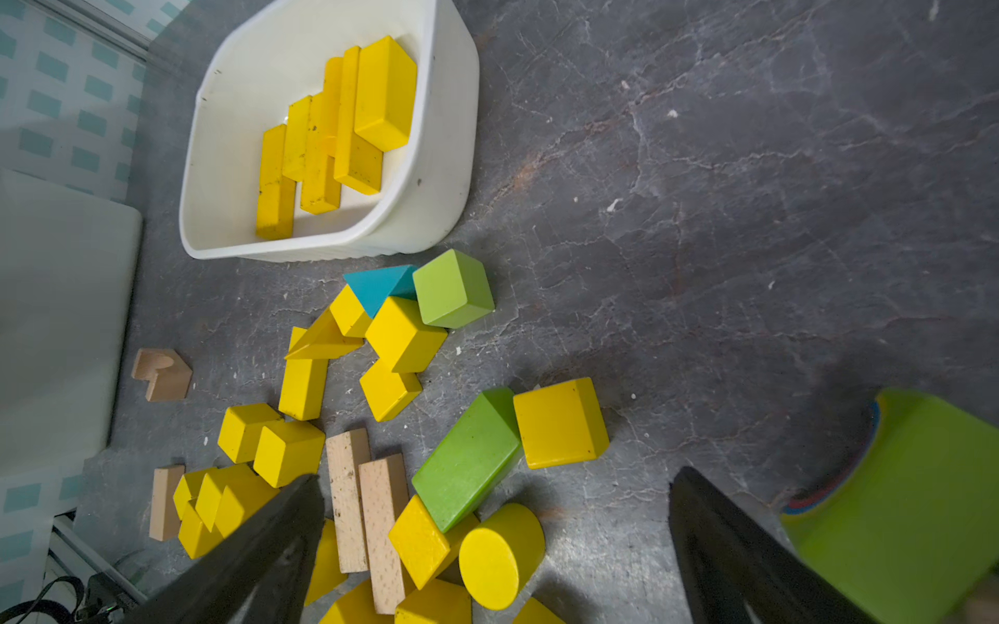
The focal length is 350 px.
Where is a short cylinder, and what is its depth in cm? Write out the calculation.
Position in the image: (500, 557)
Opposite edges: (469, 532), (532, 576)
Apparent size = sqrt((532 - 469)^2 + (576 - 532)^2) = 77 px
Actual size ≈ 3.2 cm
Distance from the camera = focal length * actual size / apparent size = 350 * 3.2 / 77 = 14.5 cm
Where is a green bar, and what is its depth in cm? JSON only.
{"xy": [468, 458], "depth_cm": 16.4}
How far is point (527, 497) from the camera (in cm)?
17.8
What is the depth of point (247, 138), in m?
0.305
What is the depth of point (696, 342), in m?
0.151
